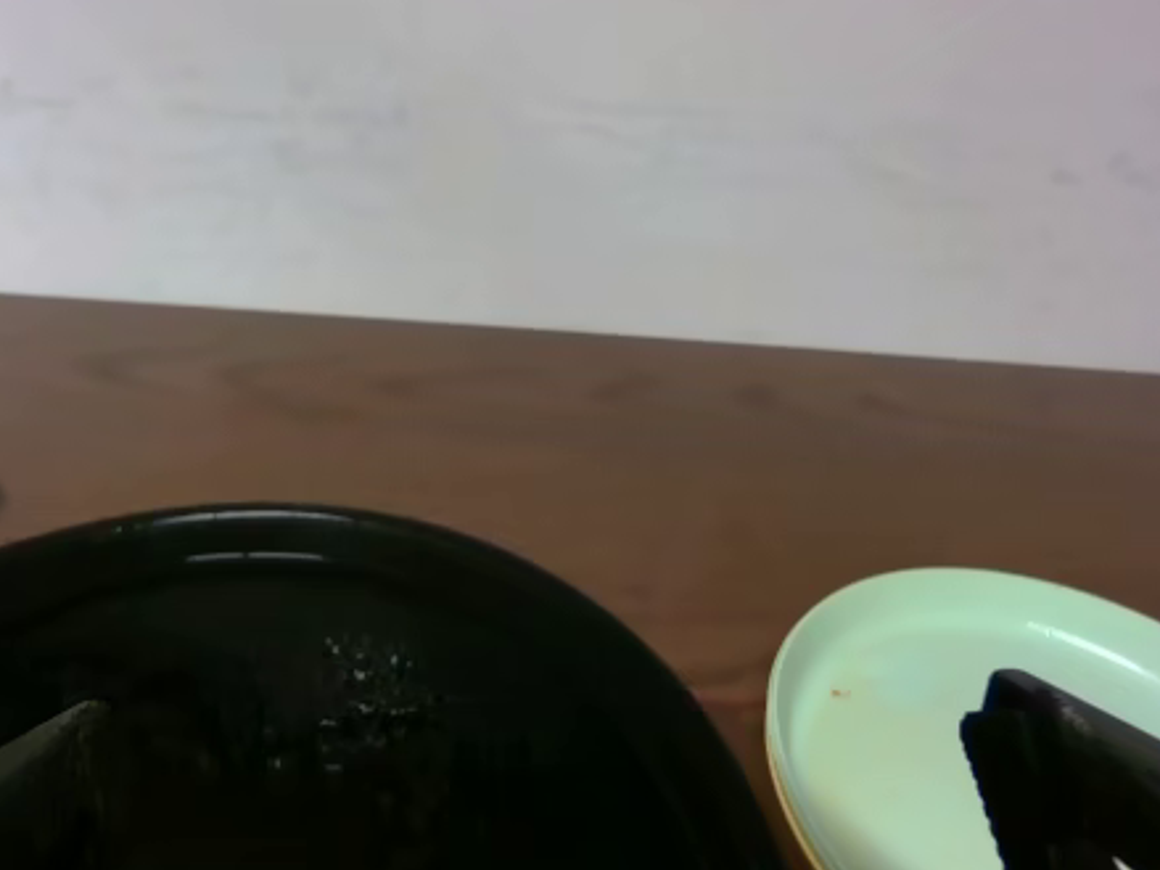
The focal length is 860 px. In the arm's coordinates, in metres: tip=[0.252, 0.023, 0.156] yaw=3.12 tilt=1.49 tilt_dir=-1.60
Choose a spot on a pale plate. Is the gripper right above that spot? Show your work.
Pale plate: at (894, 649)
Spot straight below the gripper: below the picture
Error right in the picture ≈ 0.147 m
Error up in the picture ≈ 0.184 m
Picture right, in the arm's axes = (cos(yaw), sin(yaw)) = (cos(3.12), sin(3.12)) = (-1.000, 0.022)
Picture up, in the arm's axes = (-sin(yaw), cos(yaw)) = (-0.022, -1.000)
Move = error right × picture right + error up × picture up = 0.147 × (-1.000, 0.022) + 0.184 × (-0.022, -1.000) = (-0.151, -0.181) m
New position = tip + move = (0.252, 0.023) + (-0.151, -0.181) = (0.101, -0.158) m
Length of the move = √((-0.151)² + (-0.181)²) = 0.236 m
Lined up (within 0.02 m)? 0.236 ≥ 0.02, so no
